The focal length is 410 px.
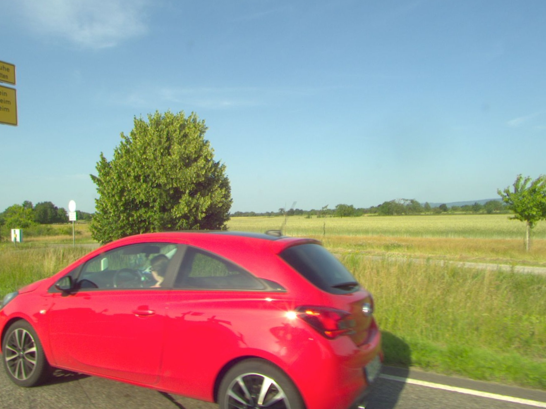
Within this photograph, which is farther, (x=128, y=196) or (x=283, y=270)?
(x=128, y=196)

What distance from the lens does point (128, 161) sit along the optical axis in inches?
725

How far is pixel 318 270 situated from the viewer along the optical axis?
114 inches

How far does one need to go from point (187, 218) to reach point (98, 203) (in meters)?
4.13

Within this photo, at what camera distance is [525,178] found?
24860 millimetres

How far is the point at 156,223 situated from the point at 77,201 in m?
5.99

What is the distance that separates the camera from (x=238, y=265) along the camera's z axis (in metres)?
2.85

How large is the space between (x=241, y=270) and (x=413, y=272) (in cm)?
913

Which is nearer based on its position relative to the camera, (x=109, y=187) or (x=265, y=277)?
(x=265, y=277)

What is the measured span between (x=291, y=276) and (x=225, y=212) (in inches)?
710

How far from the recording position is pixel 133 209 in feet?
62.0

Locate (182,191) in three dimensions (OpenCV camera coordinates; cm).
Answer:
(-432, -60, 1892)

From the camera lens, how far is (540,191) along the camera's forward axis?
23.1 meters

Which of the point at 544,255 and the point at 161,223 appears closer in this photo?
the point at 161,223

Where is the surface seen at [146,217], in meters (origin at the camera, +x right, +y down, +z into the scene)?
(-5.89, 0.56, 18.33)

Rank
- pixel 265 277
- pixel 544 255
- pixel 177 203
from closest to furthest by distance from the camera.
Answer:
pixel 265 277, pixel 177 203, pixel 544 255

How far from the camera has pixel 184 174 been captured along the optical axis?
18.3 m

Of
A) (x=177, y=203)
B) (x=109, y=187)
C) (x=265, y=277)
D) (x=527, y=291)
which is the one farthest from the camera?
(x=177, y=203)

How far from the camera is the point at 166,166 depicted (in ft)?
59.9

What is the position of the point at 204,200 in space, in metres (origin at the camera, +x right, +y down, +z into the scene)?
(-3.24, -0.18, 18.84)

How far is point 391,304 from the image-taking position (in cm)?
765

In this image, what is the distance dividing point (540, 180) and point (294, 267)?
25.1 m

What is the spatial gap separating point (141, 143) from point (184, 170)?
232cm
